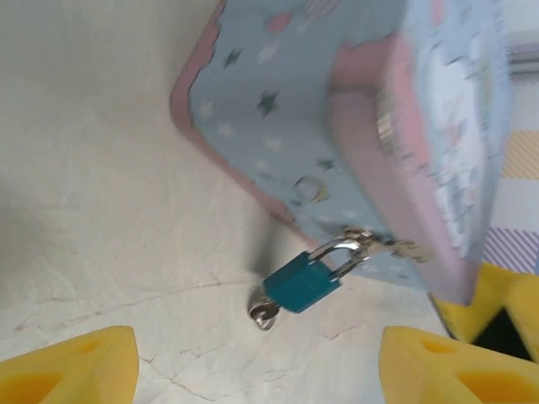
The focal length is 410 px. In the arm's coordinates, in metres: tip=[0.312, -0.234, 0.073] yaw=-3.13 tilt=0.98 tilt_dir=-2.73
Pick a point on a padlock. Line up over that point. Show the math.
Padlock: pixel (300, 280)
Where the gripper would land: (106, 294)
Offset right in the image ≈ 0.072 m
Offset up in the image ≈ -0.011 m (measured in the arm's xy plane; from this camera angle, the point appears above the landing spot)
Image right, in the arm's axes = (cos(yaw), sin(yaw)) = (cos(-3.13), sin(-3.13)) = (-1.000, -0.012)
Image up, in the arm's axes = (-sin(yaw), cos(yaw)) = (0.012, -1.000)
Move = offset right · image right + offset up · image up = 0.072 · (-1.000, -0.012) + (-0.011) · (0.012, -1.000) = (-0.072, 0.010) m
Target = tip + move = (0.312, -0.234) + (-0.072, 0.010) = (0.240, -0.224) m
Length of the move = √((-0.072)² + 0.010²) = 0.073 m
Lined up already (within 0.02 m)? 0.073 ≥ 0.02, so no
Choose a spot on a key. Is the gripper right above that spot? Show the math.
Key: pixel (263, 311)
Where the gripper would land: (106, 294)
Offset right in the image ≈ 0.077 m
Offset up in the image ≈ -0.031 m
Image right, in the arm's axes = (cos(yaw), sin(yaw)) = (cos(-3.13), sin(-3.13)) = (-1.000, -0.012)
Image up, in the arm's axes = (-sin(yaw), cos(yaw)) = (0.012, -1.000)
Move = offset right · image right + offset up · image up = 0.077 · (-1.000, -0.012) + (-0.031) · (0.012, -1.000) = (-0.077, 0.030) m
Target = tip + move = (0.312, -0.234) + (-0.077, 0.030) = (0.235, -0.204) m
Length of the move = √((-0.077)² + 0.030²) = 0.083 m
Lined up (within 0.02 m)? 0.083 ≥ 0.02, so no
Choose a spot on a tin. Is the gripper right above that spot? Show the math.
Tin: pixel (345, 77)
Where the gripper would land: (106, 294)
Offset right in the image ≈ 0.025 m
Offset up in the image ≈ 0.062 m
Image right, in the arm's axes = (cos(yaw), sin(yaw)) = (cos(-3.13), sin(-3.13)) = (-1.000, -0.012)
Image up, in the arm's axes = (-sin(yaw), cos(yaw)) = (0.012, -1.000)
Move = offset right · image right + offset up · image up = 0.025 · (-1.000, -0.012) + 0.062 · (0.012, -1.000) = (-0.024, -0.062) m
Target = tip + move = (0.312, -0.234) + (-0.024, -0.062) = (0.288, -0.296) m
Length of the move = √((-0.024)² + (-0.062)²) = 0.066 m
Lined up (within 0.02 m)? 0.066 ≥ 0.02, so no
